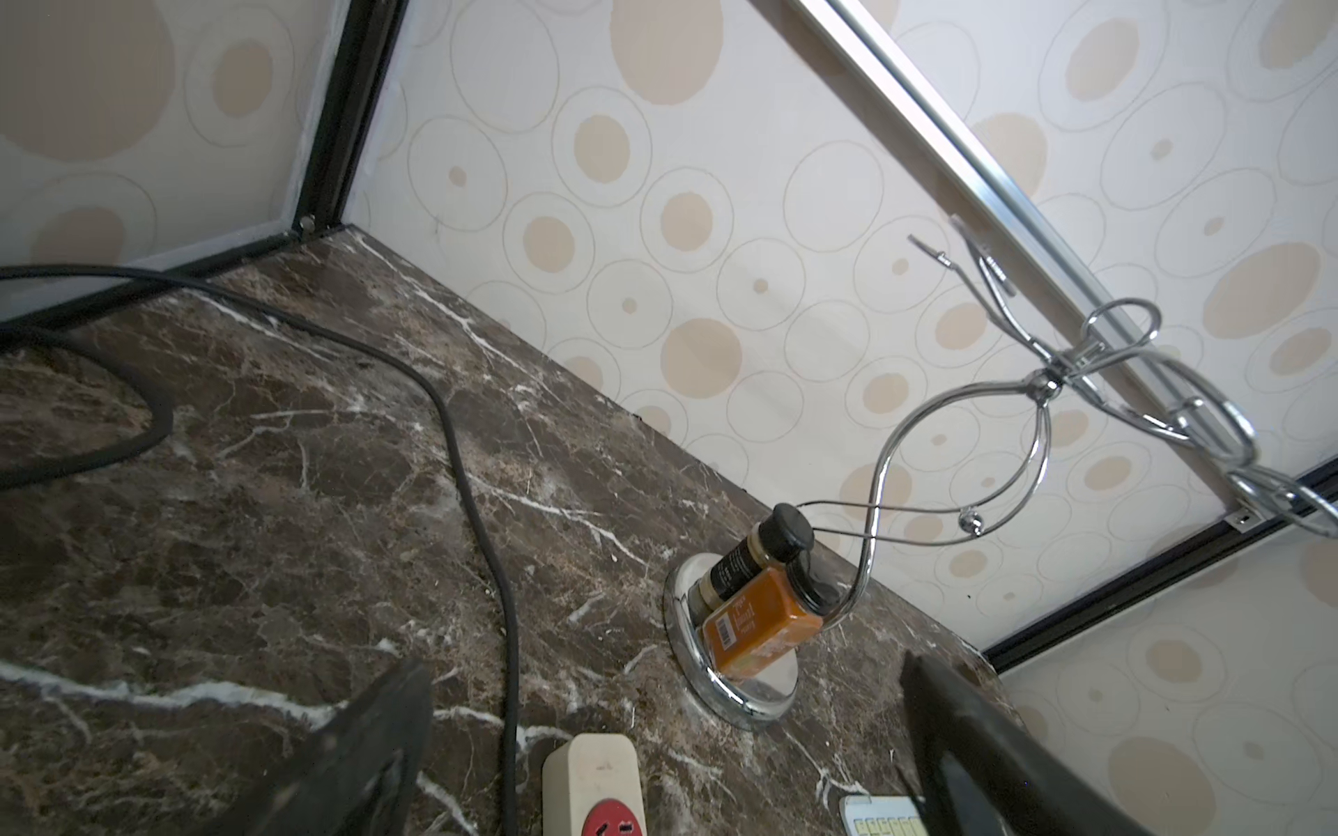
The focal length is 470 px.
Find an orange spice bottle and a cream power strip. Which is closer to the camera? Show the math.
Orange spice bottle: pixel (769, 619), depth ≈ 33.6 cm
Cream power strip: pixel (592, 776), depth ≈ 25.1 cm
Compare the depths: 25.1 < 33.6
Closer to the camera: cream power strip
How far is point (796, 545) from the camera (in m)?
0.36
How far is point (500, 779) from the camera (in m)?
0.25
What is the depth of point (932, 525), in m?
0.73
